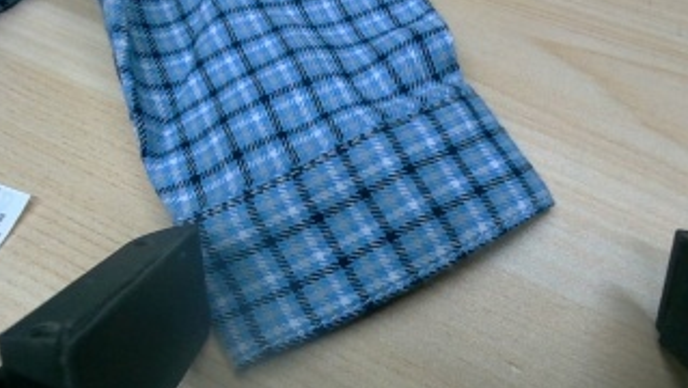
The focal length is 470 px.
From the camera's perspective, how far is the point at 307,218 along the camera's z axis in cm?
10.3

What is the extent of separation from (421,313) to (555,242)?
35 millimetres

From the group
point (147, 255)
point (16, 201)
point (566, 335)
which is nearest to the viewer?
point (147, 255)

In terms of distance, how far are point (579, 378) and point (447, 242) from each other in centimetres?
3.8

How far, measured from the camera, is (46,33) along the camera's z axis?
0.146 metres

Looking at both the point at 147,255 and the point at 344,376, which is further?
the point at 344,376

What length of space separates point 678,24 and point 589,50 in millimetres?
31

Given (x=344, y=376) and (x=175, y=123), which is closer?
(x=344, y=376)

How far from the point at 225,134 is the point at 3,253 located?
5.5 cm

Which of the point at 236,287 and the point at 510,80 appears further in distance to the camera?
the point at 510,80

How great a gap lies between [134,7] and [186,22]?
0.014 metres

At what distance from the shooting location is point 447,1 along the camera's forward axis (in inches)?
5.67

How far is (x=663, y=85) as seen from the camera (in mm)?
123

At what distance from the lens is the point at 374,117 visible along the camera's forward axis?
4.31 inches

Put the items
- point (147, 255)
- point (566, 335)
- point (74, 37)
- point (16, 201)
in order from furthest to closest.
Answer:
point (74, 37) > point (16, 201) > point (566, 335) > point (147, 255)

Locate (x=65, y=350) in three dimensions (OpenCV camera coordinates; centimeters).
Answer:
(-3.0, 1.7, 5.3)

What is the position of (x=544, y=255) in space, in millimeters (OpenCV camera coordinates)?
(45, 14, 101)

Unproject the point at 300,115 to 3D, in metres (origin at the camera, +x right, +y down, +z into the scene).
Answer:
(-0.010, -0.018, 0.110)

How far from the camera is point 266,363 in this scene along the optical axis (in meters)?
0.095

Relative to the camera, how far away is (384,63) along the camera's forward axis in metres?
0.119

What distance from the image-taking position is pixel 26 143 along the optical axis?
126mm

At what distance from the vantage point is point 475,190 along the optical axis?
10.3 centimetres

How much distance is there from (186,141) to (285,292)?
4.6 cm
